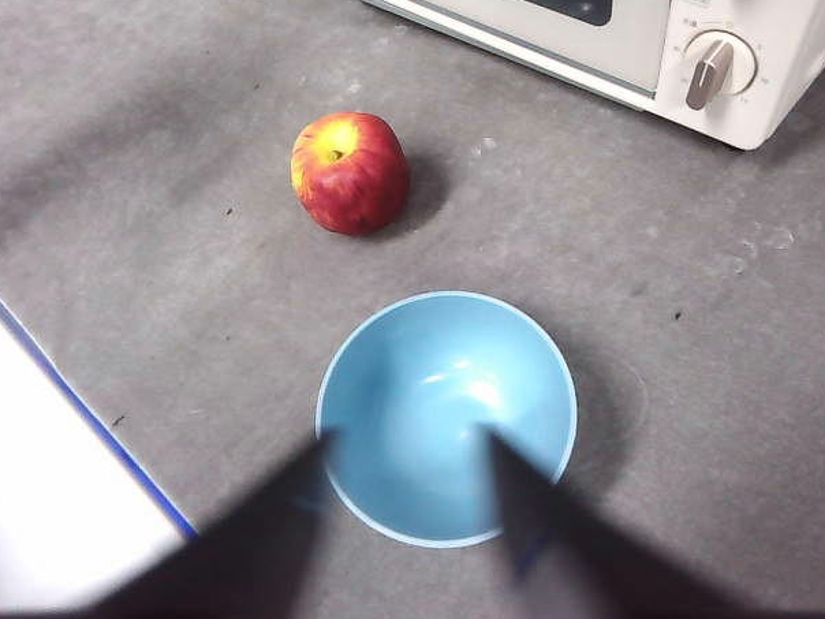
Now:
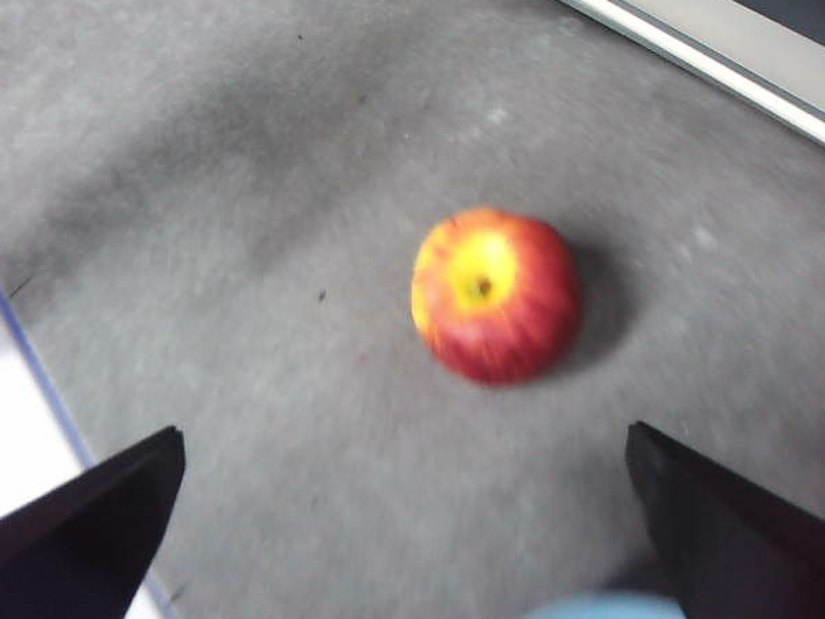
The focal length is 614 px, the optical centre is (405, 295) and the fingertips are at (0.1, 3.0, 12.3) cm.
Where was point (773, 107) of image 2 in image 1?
[526, 59]
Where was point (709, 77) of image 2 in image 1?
[489, 48]
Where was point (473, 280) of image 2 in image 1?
[330, 152]
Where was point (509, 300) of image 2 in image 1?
[353, 153]
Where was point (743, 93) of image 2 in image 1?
[508, 53]
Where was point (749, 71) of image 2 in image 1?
[509, 36]
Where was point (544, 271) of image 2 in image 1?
[375, 136]
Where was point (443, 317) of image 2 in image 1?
[310, 169]
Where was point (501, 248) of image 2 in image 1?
[348, 126]
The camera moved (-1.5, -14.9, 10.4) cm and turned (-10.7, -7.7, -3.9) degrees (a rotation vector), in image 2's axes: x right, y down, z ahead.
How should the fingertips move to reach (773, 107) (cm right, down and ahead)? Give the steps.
Same point in image 1: (526, 59)
Lens distortion: small
With the camera's turn undone = (526, 59) rotated by (10.7, 7.7, 3.9) degrees = (654, -85)
Shift in y = -85 - 107 = -192 px
Pixels from centre = -85 - 295 = -380 px
Depth = (focal length * move down - pixels from centre * move ahead) / shift = (614 * (-14.9) - (-380) * 10.4) / (-192) = (-9148.6 - (-3952)) / (-192) = -5196.6 / (-192) = 27.1 cm
Right of the camera = (x - centre x) * depth / focal length = (773 - 405) * 27.1 / 614 = 16.2 cm
Down from the camera = (y - centre y) * depth / focal length = (107 - 295) * 27.1 / 614 = -8.3 cm
Offset = (right, down, depth) - fingertips = (16.2, -8.3, 27.1) - (0.1, 3.0, 12.3) = (16.1, -11.3, 14.8) cm
Is that point where the fingertips would close? no
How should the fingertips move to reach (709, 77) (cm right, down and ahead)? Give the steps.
Same point in image 1: (489, 48)
Lens distortion: small
With the camera's turn undone = (489, 48) rotated by (10.7, 7.7, 3.9) degrees = (612, -98)
Shift in y = -98 - 77 = -175 px
Pixels from centre = -98 - 295 = -393 px
Depth = (focal length * move down - pixels from centre * move ahead) / shift = (614 * (-14.9) - (-393) * 10.4) / (-175) = (-9148.6 - (-4087.2)) / (-175) = -5061.4 / (-175) = 28.9 cm
Right of the camera = (x - centre x) * depth / focal length = (709 - 405) * 28.9 / 614 = 14.3 cm
Down from the camera = (y - centre y) * depth / focal length = (77 - 295) * 28.9 / 614 = -10.3 cm
Offset = (right, down, depth) - fingertips = (14.3, -10.3, 28.9) - (0.1, 3.0, 12.3) = (14.2, -13.3, 16.6) cm
Is that point where the fingertips would close? no
